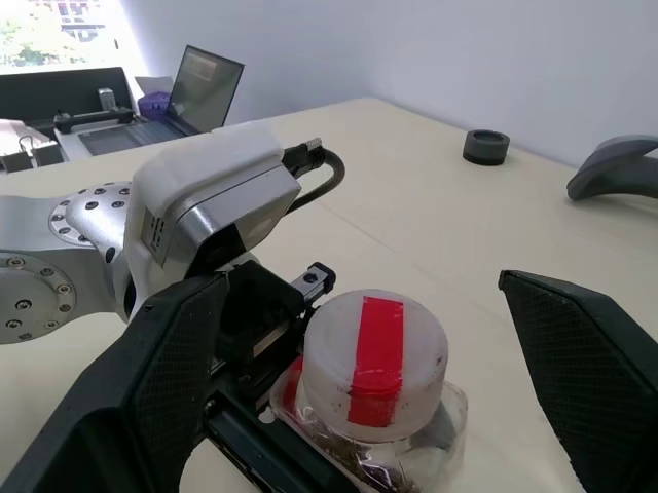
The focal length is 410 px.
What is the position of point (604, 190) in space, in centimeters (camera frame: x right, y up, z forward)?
(34.3, 7.2, 49.9)

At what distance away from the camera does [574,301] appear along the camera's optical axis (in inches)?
3.00

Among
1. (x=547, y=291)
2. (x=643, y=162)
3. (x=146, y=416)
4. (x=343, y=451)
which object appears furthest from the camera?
(x=643, y=162)

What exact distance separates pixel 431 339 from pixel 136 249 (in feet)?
0.305

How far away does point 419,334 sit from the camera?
0.109 m

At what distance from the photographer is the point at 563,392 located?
0.254 ft

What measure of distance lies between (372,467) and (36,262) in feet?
0.528

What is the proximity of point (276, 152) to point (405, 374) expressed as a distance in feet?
0.241

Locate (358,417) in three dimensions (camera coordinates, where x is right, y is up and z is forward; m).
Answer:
(0.008, -0.044, 0.104)

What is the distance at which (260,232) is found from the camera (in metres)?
0.132

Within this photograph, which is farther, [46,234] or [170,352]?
[46,234]

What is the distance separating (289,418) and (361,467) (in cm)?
2.9

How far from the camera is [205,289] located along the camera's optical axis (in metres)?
0.087

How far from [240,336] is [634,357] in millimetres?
110

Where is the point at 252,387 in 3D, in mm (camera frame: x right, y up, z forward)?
(-26, -48, 140)

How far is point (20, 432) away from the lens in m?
0.263

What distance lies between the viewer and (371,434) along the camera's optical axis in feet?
0.351

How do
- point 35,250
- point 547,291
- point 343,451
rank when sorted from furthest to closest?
point 35,250, point 343,451, point 547,291

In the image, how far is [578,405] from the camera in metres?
0.073

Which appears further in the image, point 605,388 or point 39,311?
point 39,311

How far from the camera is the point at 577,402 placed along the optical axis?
2.88 inches

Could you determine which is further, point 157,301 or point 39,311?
point 39,311
